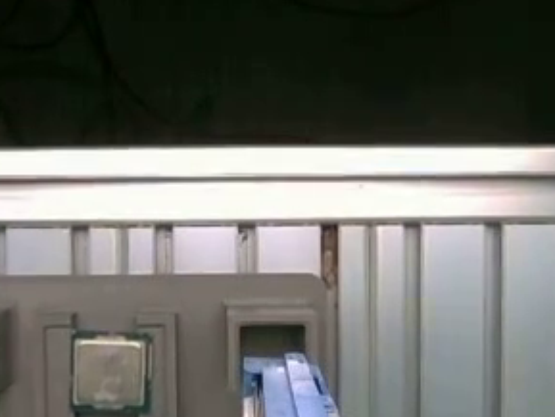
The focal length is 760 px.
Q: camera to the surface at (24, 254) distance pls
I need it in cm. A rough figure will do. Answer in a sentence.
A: The range from the camera to the surface at (24, 254) is 36 cm.
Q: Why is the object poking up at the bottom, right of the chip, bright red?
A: It's actually blue.
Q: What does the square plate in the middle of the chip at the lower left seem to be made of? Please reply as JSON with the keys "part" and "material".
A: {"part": "square plate on the chip", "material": "metal"}
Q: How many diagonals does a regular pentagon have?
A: A regular pentagon has five diagonals.
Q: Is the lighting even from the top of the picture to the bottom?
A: No, the top is very dark while the pale horizontal bars beneath it are bright and nearly washed out.
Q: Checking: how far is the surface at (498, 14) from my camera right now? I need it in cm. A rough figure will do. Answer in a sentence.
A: The surface at (498, 14) has a depth from the camera of 122 cm.
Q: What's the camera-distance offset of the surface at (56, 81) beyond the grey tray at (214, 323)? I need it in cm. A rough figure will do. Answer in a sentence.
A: The additional distance from the camera to the surface at (56, 81), beyond the grey tray at (214, 323), is 82 cm.
